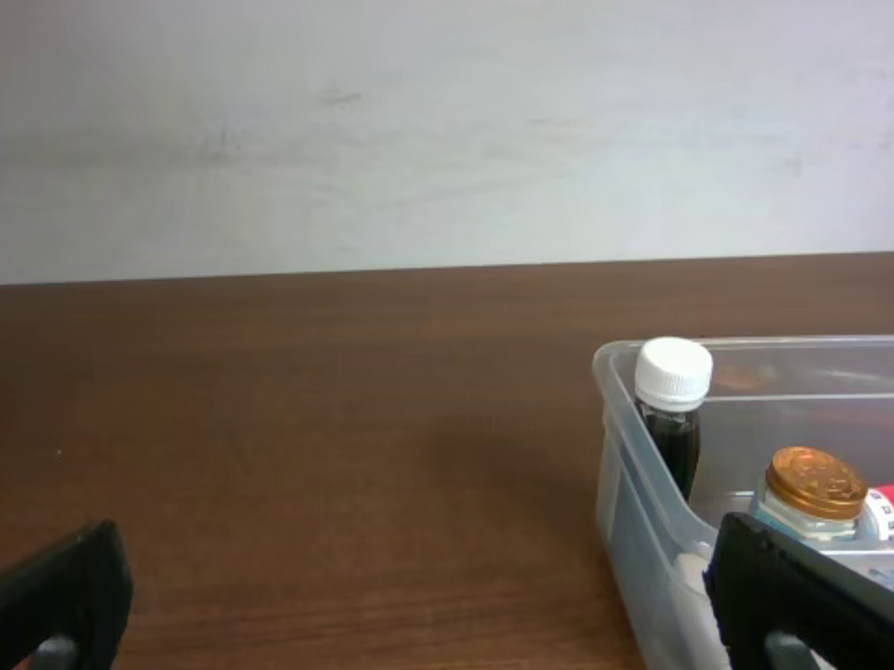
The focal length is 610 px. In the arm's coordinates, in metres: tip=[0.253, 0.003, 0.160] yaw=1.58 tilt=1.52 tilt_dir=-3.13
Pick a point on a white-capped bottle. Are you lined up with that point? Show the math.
White-capped bottle: at (675, 401)
Where the gripper would land if it went straight down: below the image
Gap right in the image ≈ 0.104 m
Gap up in the image ≈ 0.141 m
Image right, in the arm's axes = (cos(yaw), sin(yaw)) = (cos(1.58), sin(1.58)) = (-0.009, 1.000)
Image up, in the arm's axes = (-sin(yaw), cos(yaw)) = (-1.000, -0.009)
Move = gap right × image right + gap up × image up = 0.104 × (-0.009, 1.000) + 0.141 × (-1.000, -0.009) = (-0.142, 0.103) m
Target = tip + move = (0.253, 0.003) + (-0.142, 0.103) = (0.111, 0.106) m
Distance to move = √((-0.142)² + 0.103²) = 0.175 m
Lined up (within 0.02 m)? 0.175 ≥ 0.02, so no
